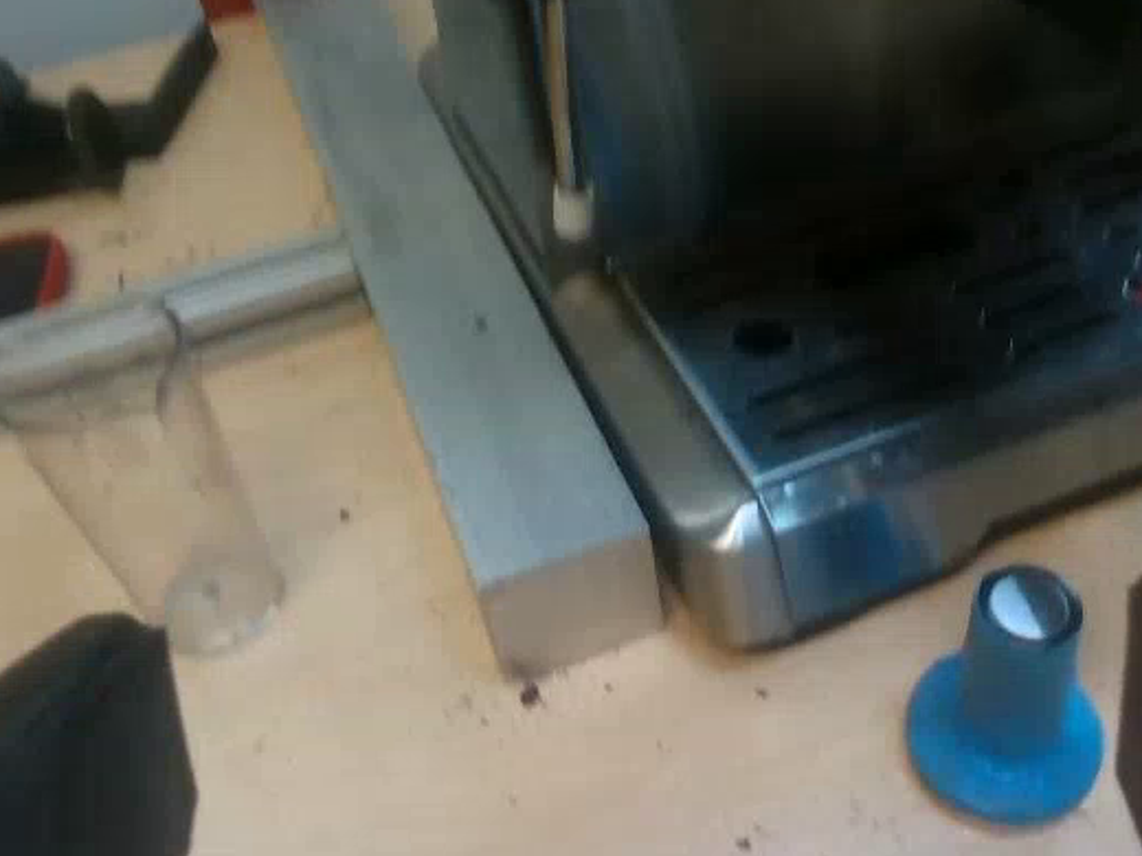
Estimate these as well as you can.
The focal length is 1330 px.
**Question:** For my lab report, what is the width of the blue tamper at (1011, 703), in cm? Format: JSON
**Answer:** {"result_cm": 4.8}

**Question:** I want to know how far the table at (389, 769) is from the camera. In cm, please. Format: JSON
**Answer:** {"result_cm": 38.2}

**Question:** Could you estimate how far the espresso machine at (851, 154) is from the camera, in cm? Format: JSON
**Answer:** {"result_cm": 46.5}

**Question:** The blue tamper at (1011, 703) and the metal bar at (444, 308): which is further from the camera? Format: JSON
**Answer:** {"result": "metal bar"}

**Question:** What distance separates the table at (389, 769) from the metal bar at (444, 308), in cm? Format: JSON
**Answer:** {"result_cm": 15.1}

